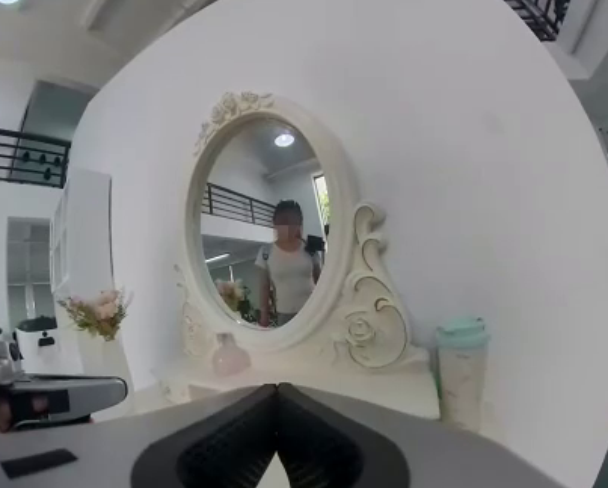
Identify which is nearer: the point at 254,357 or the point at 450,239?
the point at 450,239

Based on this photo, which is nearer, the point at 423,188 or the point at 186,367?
the point at 423,188

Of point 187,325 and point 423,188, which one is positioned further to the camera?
point 187,325

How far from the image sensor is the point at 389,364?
1.219 ft

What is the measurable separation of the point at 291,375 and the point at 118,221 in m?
1.238

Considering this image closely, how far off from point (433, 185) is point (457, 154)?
0.077 m

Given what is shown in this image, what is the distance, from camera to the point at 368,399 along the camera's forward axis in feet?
1.007

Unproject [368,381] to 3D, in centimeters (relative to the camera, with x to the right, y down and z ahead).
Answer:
(12.3, 24.5, 36.5)

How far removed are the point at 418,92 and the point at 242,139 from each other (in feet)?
1.498

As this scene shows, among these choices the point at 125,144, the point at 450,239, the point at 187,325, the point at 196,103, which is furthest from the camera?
the point at 125,144

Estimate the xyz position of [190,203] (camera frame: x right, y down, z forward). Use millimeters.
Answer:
(-351, -136, 668)

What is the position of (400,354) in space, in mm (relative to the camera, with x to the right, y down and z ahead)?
(178, 192, 367)

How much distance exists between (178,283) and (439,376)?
74.5 centimetres

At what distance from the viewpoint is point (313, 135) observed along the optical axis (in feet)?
1.574

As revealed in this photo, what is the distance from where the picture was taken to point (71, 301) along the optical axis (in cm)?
40.5

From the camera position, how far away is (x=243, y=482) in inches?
2.35

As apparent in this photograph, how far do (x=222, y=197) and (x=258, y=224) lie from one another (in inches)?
6.49

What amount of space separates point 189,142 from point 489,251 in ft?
2.936

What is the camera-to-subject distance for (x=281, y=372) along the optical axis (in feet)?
1.538

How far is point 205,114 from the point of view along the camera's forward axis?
700 mm

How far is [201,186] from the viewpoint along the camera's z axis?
678 mm

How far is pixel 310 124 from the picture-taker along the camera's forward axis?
484 millimetres

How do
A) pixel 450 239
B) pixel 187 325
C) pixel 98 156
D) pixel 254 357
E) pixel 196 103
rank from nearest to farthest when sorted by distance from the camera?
1. pixel 450 239
2. pixel 254 357
3. pixel 187 325
4. pixel 196 103
5. pixel 98 156
